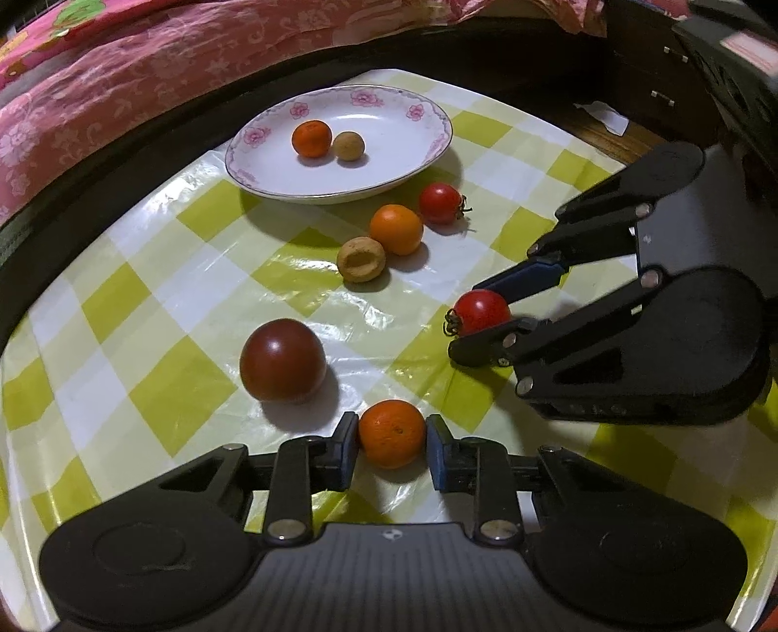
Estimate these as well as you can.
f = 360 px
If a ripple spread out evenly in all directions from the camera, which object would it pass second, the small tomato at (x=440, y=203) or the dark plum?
the small tomato
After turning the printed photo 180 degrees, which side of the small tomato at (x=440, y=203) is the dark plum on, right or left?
right
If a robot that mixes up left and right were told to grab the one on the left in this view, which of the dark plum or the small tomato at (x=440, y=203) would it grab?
the small tomato
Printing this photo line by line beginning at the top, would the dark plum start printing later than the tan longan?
yes
